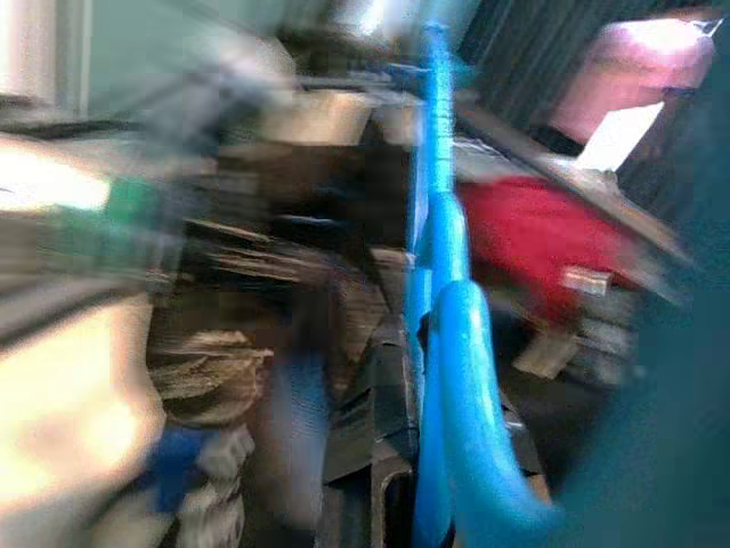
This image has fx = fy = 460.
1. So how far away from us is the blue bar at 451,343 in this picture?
5.6 cm
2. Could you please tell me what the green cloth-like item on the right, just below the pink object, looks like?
The cloth-like item below the pink object is actually red, not green, and it looks blurred.
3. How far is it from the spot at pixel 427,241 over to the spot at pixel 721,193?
4.3 cm
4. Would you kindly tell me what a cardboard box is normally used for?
Storing or carrying things
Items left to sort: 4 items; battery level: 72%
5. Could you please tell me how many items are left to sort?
4 items
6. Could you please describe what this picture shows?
It is a motion-blurred view of a cluttered indoor space, with glossy tubular parts in the foreground and piles of assorted items behind them.
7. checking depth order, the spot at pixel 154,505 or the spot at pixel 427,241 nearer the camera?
the spot at pixel 427,241
